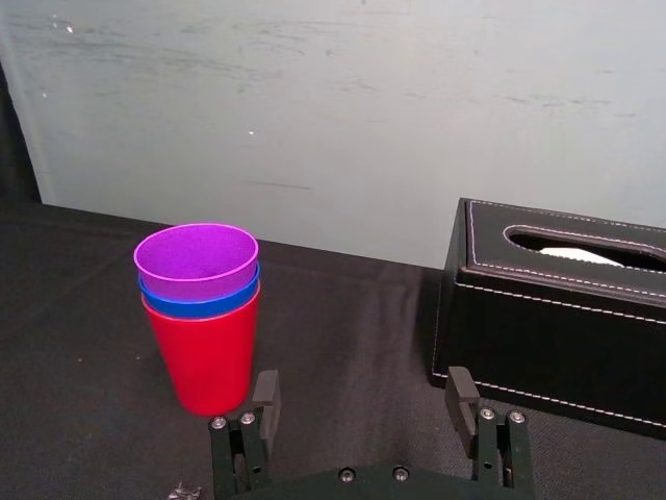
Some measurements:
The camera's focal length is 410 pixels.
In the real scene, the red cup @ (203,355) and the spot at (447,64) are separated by 0.551m, point to point.
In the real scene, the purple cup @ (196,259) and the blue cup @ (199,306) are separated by 0.057m, point to point.
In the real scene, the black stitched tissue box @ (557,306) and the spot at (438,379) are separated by 0.092m, point to point.
